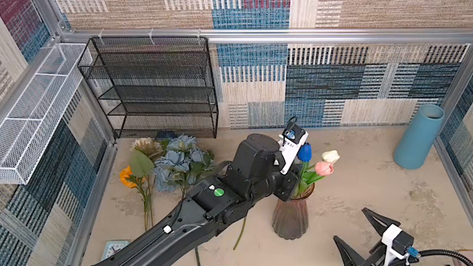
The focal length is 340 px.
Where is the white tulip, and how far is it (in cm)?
(331, 156), 83.9 cm
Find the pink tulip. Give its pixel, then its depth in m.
(322, 168), 0.749 m
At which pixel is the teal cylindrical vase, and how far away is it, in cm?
(416, 146), 105.8 cm
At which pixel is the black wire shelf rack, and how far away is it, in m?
(141, 84), 1.123 m
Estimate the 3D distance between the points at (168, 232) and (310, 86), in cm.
81.8
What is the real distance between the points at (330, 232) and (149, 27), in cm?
77.4
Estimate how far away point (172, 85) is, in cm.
114.1
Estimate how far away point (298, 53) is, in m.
1.06
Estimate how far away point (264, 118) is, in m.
1.25
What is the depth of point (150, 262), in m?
0.45
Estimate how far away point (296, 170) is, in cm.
66.6
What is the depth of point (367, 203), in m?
1.04
